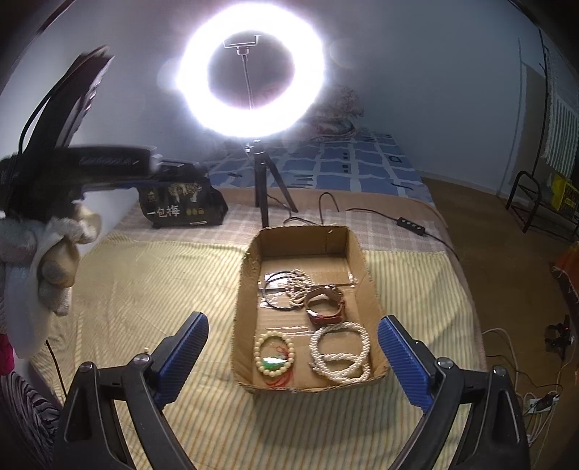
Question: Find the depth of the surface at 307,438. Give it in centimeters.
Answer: roughly 19.2 cm

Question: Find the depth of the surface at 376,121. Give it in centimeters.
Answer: roughly 133.8 cm

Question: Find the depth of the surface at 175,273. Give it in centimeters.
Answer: roughly 41.0 cm

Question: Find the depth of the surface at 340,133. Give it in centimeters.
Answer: roughly 102.3 cm

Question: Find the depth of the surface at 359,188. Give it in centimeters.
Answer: roughly 65.1 cm

